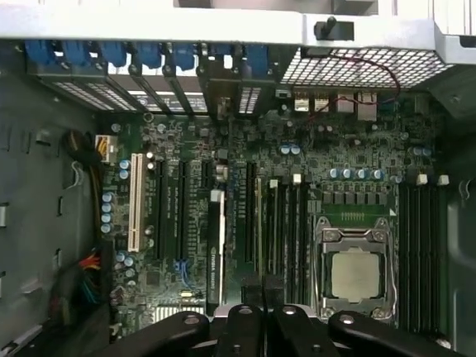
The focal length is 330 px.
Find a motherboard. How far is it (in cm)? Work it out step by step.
Pixel: (287, 193)
Endpoints: (102, 223), (415, 208)
Apparent size = sqrt((415 - 102)^2 + (223 - 208)^2) = 313 px
Physical size: about 28.7 cm
Distance = focal length * physical size / apparent size = 330 * 28.7 / 313 = 30.3 cm
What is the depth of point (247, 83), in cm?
20.2
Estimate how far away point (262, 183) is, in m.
0.302
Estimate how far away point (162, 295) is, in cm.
29.5
